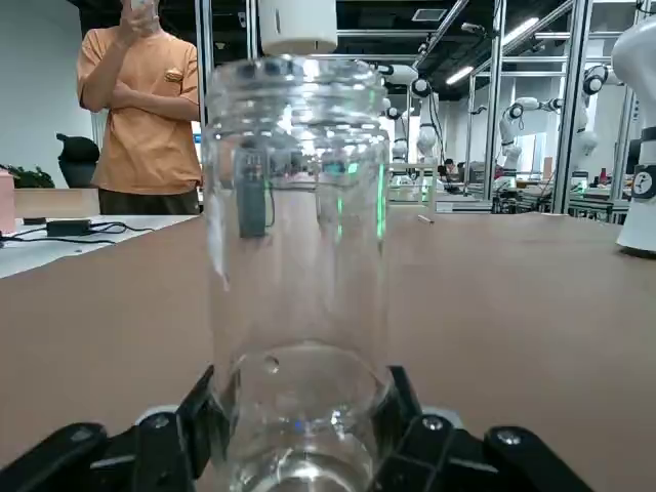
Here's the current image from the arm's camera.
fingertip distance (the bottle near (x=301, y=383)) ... 4 centimetres.
